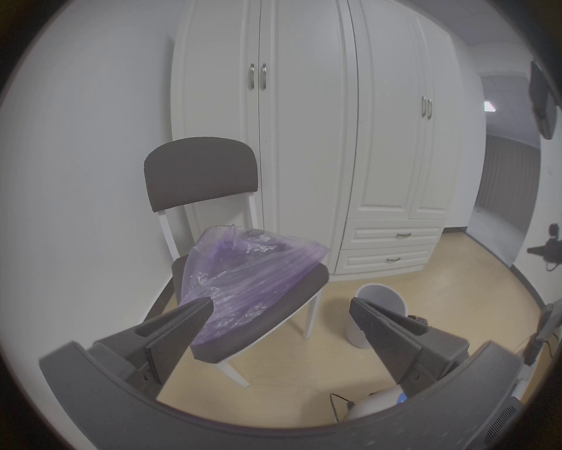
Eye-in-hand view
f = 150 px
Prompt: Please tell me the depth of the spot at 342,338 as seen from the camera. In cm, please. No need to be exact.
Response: 58 cm

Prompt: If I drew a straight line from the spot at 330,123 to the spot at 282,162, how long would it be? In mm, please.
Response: 254 mm

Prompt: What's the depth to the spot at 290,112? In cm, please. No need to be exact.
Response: 50 cm

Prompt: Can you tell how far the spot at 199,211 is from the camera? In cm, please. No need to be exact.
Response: 68 cm

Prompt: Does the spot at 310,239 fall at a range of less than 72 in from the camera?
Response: yes

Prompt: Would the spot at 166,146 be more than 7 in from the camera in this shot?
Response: yes

